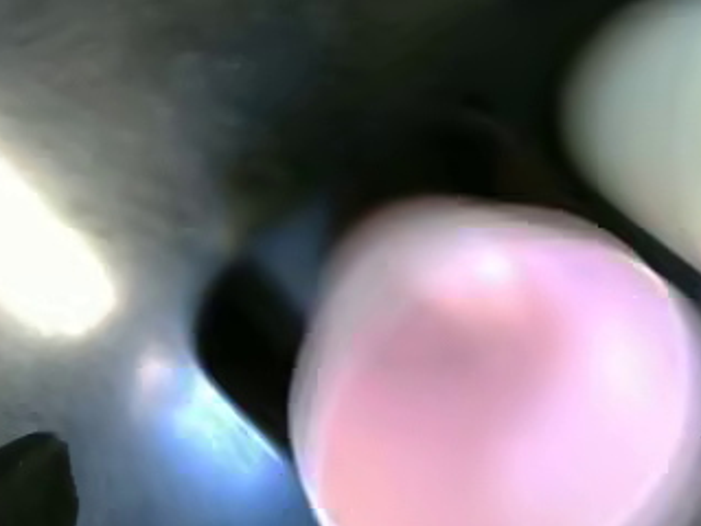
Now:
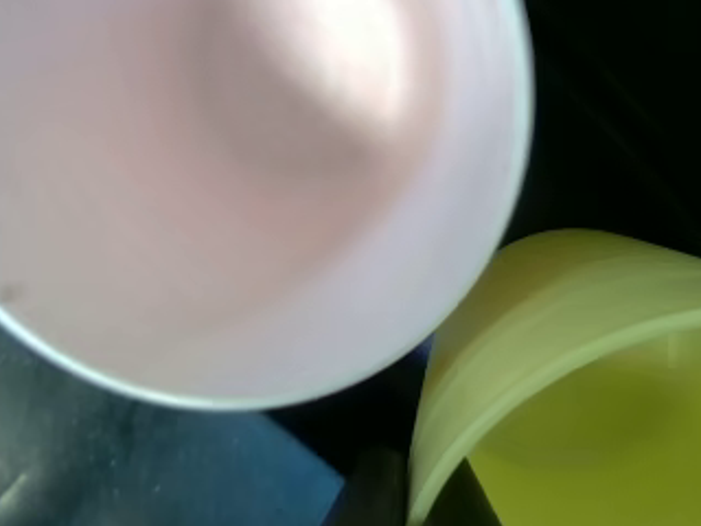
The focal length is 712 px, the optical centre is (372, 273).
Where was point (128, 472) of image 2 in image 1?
out of view
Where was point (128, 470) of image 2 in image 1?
out of view
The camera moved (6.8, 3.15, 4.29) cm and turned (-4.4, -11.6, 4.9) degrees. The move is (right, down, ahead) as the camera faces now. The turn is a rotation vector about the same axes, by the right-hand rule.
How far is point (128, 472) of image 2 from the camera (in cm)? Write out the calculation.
Match in image 1: out of view, so can't triangulate
Depth ≈ 19.5 cm
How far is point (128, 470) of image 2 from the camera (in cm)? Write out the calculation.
Match in image 1: out of view, so can't triangulate
Depth ≈ 19.5 cm
